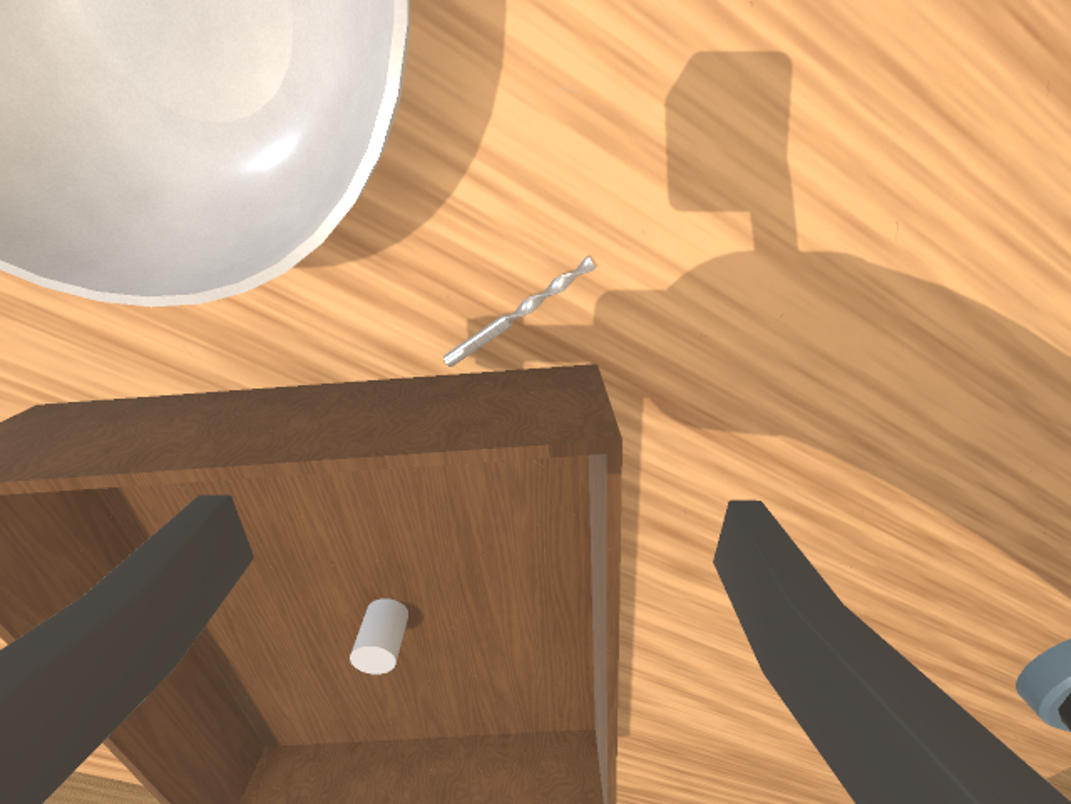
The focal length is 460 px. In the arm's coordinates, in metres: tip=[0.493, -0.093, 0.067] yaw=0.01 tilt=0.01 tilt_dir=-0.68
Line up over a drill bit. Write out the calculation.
Drill bit: at (507, 319)
Spot straight below the gripper: (508, 331)
Error right in the image ≈ 0.001 m
Error up in the image ≈ 0.008 m
Image right, in the arm's axes = (cos(yaw), sin(yaw)) = (cos(0.01), sin(0.01)) = (1.000, 0.010)
Image up, in the arm's axes = (-sin(yaw), cos(yaw)) = (-0.010, 1.000)
Move = error right × image right + error up × image up = 0.001 × (1.000, 0.010) + 0.008 × (-0.010, 1.000) = (0.001, 0.008) m
New position = tip + move = (0.493, -0.093) + (0.001, 0.008) = (0.494, -0.085) m
Length of the move = √(0.001² + 0.008²) = 0.008 m
Lined up before the move (within 0.02 m)? 0.008 < 0.02, so yes
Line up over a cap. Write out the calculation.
Cap: at (380, 637)
Spot straight below the gripper: (508, 331)
Error right in the image ≈ -0.073 m
Error up in the image ≈ -0.168 m
Image right, in the arm's axes = (cos(yaw), sin(yaw)) = (cos(0.01), sin(0.01)) = (1.000, 0.010)
Image up, in the arm's axes = (-sin(yaw), cos(yaw)) = (-0.010, 1.000)
Move = error right × image right + error up × image up = -0.073 × (1.000, 0.010) + (-0.168) × (-0.010, 1.000) = (-0.071, -0.169) m
New position = tip + move = (0.493, -0.093) + (-0.071, -0.169) = (0.422, -0.262) m
Length of the move = √((-0.071)² + (-0.169)²) = 0.183 m
Lined up before the move (within 0.02 m)? 0.183 ≥ 0.02, so no
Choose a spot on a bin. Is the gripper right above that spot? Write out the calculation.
Bin: at (337, 553)
Spot straight below the gripper: (508, 331)
Error right in the image ≈ -0.098 m
Error up in the image ≈ -0.130 m
Image right, in the arm's axes = (cos(yaw), sin(yaw)) = (cos(0.01), sin(0.01)) = (1.000, 0.010)
Image up, in the arm's axes = (-sin(yaw), cos(yaw)) = (-0.010, 1.000)
Move = error right × image right + error up × image up = -0.098 × (1.000, 0.010) + (-0.130) × (-0.010, 1.000) = (-0.097, -0.131) m
New position = tip + move = (0.493, -0.093) + (-0.097, -0.131) = (0.396, -0.224) m
Length of the move = √((-0.097)² + (-0.131)²) = 0.163 m
Lined up (within 0.02 m)? 0.163 ≥ 0.02, so no
